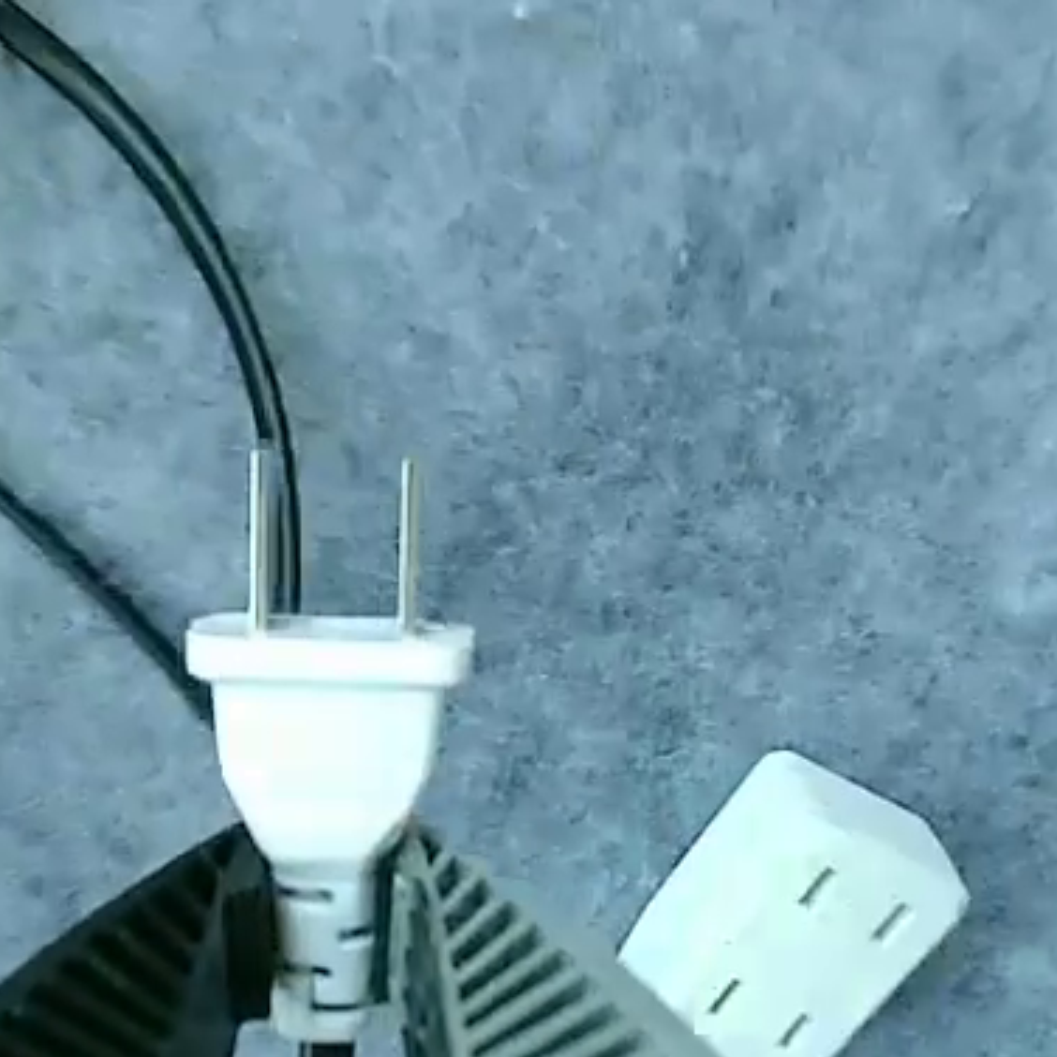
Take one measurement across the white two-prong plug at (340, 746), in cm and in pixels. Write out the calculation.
True size ≈ 2.1 cm
Opposite edges: (215, 710), (428, 772)
Apparent size = √((428 − 215)² + (772 − 710)²) = 222 px
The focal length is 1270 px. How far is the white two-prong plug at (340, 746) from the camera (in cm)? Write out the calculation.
Distance = focal length × true size ÷ apparent size = 1270 × 2.1 ÷ 222 = 12.0 cm
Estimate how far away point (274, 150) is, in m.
0.173
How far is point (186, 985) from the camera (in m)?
0.105
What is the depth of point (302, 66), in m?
0.170
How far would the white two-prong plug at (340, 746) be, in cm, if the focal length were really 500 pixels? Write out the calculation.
Distance = focal length × true size ÷ apparent size = 500 × 2.1 ÷ 222 = 4.7 cm
